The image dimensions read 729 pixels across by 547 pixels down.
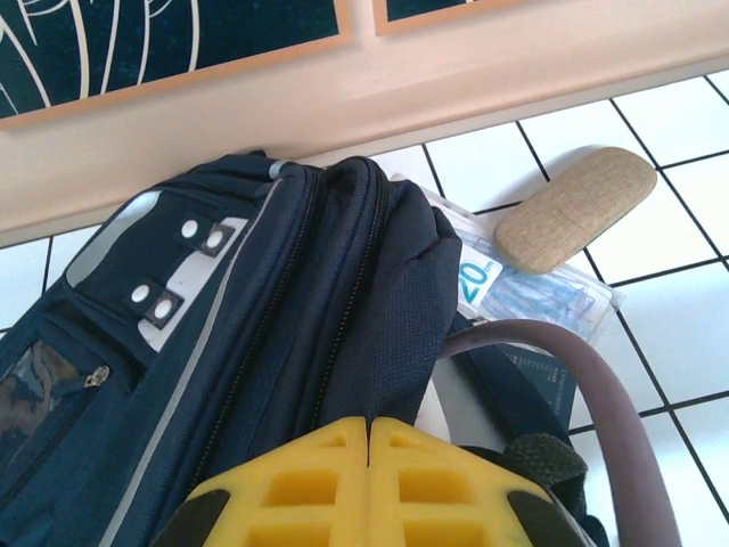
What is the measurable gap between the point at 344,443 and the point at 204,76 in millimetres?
398

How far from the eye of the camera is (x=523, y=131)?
455 mm

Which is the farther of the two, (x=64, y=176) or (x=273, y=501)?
(x=64, y=176)

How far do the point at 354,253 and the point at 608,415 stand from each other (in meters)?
0.081

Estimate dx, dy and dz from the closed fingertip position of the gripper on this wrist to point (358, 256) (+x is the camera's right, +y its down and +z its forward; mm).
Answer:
(-3, -40, 43)

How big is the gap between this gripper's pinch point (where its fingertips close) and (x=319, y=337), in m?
0.043

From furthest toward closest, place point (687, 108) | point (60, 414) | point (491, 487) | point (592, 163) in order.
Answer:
point (687, 108), point (592, 163), point (60, 414), point (491, 487)

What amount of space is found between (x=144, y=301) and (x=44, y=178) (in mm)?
208

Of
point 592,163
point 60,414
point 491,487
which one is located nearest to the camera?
point 491,487

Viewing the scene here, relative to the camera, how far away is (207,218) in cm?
38.0

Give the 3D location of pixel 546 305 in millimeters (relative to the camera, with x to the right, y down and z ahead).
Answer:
(149, 24, 363)

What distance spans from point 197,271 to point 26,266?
9.11 inches

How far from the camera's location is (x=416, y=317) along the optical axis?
0.109 metres

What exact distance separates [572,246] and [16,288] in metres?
0.515

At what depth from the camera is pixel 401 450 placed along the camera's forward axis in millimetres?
76

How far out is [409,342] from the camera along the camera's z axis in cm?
10.6

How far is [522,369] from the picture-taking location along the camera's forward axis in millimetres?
334

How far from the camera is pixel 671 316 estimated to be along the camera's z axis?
13.84 inches

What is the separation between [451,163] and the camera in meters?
0.448

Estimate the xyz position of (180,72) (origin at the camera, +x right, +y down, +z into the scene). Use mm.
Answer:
(-156, -175, 385)

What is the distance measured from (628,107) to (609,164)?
0.119 metres

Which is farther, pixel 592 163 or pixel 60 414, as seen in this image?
pixel 592 163

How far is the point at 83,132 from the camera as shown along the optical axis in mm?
414

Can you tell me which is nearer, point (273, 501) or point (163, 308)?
point (273, 501)

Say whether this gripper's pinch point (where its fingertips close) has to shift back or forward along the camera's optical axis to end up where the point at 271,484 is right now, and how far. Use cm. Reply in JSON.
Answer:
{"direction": "back", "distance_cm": 2.5}

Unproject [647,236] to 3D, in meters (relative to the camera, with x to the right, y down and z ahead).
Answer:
(0.246, -0.034, 0.385)

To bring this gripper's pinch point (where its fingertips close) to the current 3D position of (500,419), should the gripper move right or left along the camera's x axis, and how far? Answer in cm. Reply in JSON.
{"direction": "right", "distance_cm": 9.6}
